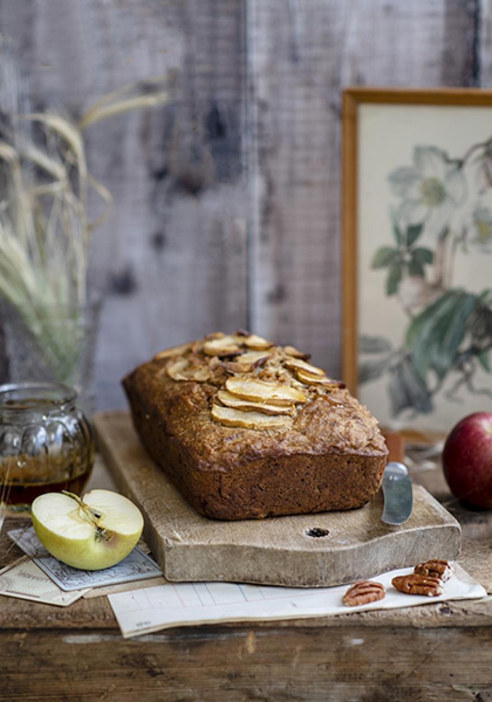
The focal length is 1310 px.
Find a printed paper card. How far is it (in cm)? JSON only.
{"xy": [260, 602], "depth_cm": 81.3}
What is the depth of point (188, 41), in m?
1.161
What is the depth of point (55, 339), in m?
1.106
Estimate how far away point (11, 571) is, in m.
0.857
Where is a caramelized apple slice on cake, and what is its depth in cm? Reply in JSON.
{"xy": [248, 419], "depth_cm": 89.0}
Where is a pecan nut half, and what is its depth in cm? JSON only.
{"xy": [417, 585], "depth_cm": 82.6}
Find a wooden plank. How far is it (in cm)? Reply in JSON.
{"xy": [269, 536], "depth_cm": 84.7}
